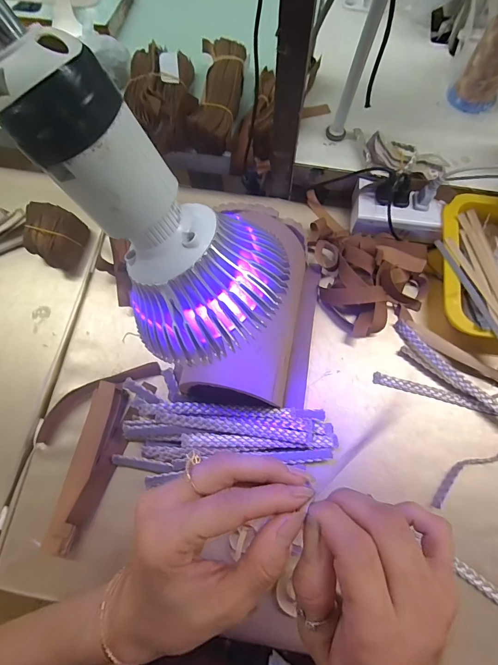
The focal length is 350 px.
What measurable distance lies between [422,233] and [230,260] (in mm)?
396

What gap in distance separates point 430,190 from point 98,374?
0.475 metres

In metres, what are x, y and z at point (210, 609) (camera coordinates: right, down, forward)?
(-0.018, 0.134, 0.170)

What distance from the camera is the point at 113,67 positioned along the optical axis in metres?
0.514

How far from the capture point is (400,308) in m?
0.444

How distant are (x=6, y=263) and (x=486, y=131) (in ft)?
2.296

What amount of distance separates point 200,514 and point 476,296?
401 mm

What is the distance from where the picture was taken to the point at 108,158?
0.379 feet

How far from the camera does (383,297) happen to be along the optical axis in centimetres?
43.1

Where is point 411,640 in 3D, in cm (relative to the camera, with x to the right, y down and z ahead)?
(6.9, 13.0, 14.8)

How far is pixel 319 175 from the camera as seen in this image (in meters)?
0.498

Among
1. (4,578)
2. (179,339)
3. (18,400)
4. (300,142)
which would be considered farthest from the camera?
(300,142)

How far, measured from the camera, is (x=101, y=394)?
40.1 centimetres

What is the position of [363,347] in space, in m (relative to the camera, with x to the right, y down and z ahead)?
(0.144, 0.019, 0.440)

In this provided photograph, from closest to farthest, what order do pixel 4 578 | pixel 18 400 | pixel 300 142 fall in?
pixel 4 578 → pixel 18 400 → pixel 300 142

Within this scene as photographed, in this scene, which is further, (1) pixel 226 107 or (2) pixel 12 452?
(1) pixel 226 107

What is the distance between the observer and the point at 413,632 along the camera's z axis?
14.9 centimetres

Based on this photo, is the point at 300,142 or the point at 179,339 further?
the point at 300,142

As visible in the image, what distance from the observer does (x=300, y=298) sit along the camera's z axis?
0.443 metres

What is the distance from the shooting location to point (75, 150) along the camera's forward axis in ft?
0.362

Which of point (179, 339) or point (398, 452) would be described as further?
point (398, 452)

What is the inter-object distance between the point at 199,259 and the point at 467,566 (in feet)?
1.386

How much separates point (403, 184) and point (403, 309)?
0.158m
